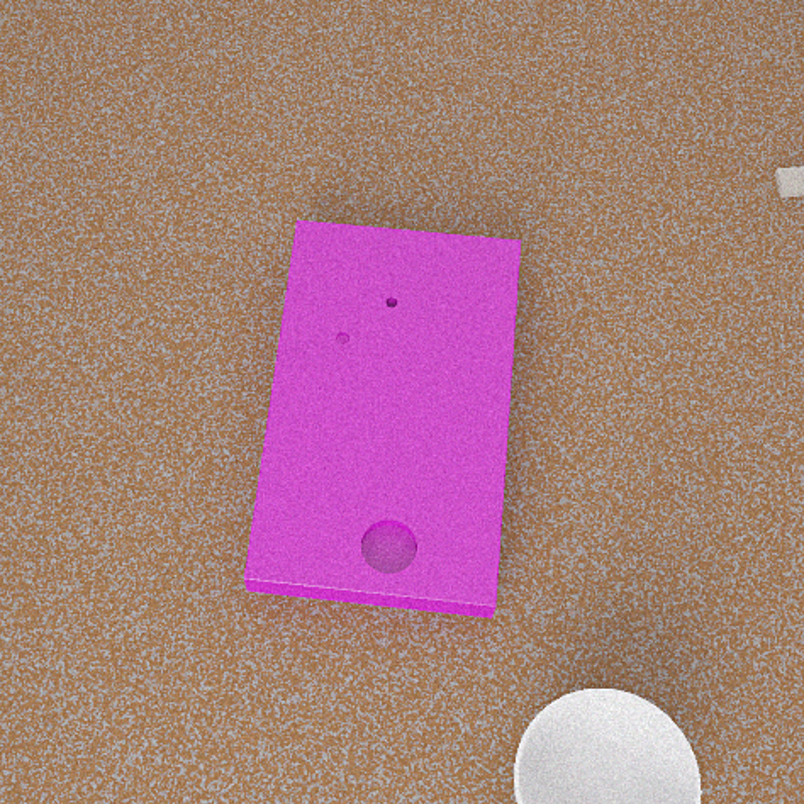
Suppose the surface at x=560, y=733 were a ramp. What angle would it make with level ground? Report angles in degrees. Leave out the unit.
53
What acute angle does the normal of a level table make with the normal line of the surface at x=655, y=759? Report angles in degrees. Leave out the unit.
54
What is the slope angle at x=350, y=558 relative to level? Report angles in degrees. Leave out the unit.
0
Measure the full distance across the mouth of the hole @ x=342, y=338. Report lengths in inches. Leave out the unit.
0.3
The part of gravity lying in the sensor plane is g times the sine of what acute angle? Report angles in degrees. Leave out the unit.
24
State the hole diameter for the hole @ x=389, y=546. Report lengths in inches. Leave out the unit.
1.1
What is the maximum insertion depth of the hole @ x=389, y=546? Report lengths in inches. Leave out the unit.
0.3
